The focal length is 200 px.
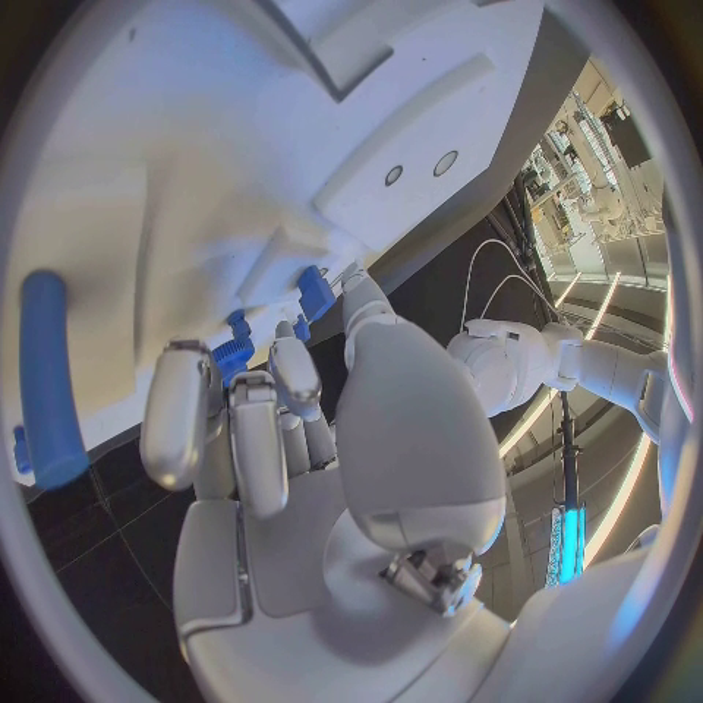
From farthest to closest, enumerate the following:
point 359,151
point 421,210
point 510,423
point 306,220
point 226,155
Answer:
point 510,423, point 421,210, point 306,220, point 359,151, point 226,155

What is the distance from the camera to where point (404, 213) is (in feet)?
0.475

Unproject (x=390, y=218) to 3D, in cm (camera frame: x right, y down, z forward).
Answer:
(3.5, -8.3, 13.8)

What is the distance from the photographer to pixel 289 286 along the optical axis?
135mm

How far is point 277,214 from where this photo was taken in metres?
0.081

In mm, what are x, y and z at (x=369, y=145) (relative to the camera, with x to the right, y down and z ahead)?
(11, -76, 71)

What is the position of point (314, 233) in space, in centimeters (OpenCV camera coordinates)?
(-1.8, -5.6, 10.9)

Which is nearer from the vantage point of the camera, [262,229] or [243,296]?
[262,229]

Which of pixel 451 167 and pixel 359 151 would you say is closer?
pixel 359 151

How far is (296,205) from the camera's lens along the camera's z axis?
0.084 metres

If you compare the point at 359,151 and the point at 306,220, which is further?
the point at 306,220

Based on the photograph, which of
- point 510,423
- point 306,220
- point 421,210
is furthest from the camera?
point 510,423

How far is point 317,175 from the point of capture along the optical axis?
0.075 m

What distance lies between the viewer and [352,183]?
8.3cm

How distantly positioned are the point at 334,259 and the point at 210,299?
9.4 centimetres

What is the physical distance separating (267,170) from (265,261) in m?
0.046

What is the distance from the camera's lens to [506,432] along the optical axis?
955mm

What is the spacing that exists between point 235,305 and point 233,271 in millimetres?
33

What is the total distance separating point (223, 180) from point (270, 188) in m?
0.021

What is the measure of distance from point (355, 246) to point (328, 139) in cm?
9.9

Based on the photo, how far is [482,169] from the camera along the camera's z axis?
0.146 m

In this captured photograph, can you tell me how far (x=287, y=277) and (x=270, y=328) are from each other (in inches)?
3.72

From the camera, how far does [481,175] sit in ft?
0.567
